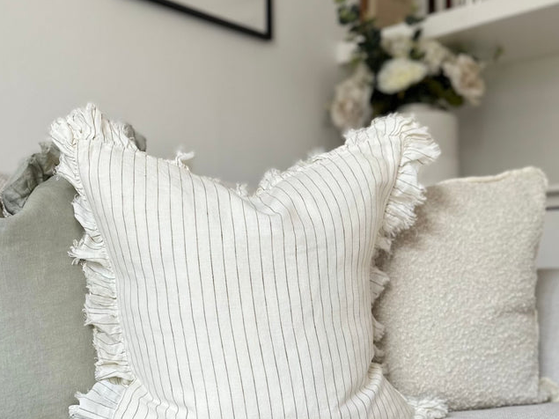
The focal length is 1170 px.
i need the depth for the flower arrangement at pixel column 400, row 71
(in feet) 9 feet
